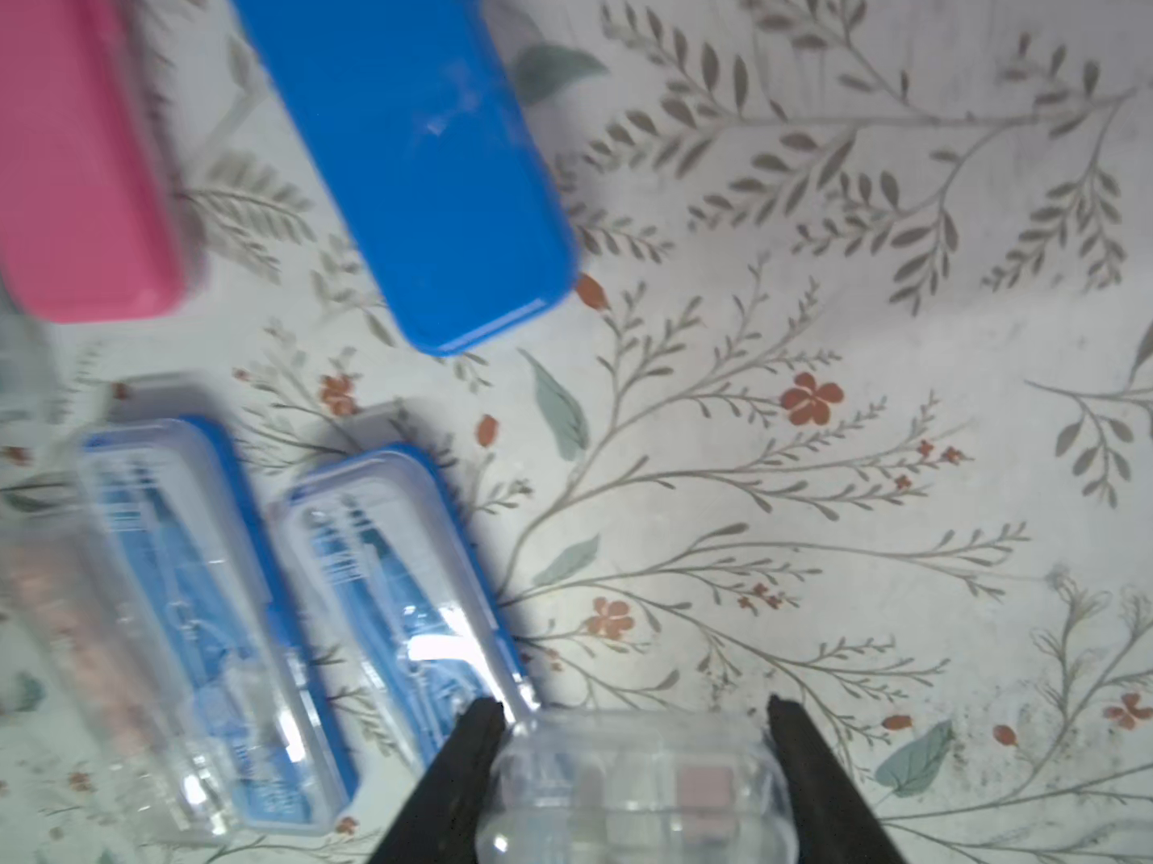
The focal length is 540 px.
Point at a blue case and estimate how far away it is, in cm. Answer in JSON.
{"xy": [366, 31], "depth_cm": 11.9}
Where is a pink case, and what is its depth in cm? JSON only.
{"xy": [11, 22], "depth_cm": 13.0}
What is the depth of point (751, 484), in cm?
15.4
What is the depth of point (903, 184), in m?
0.124
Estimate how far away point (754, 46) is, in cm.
12.1
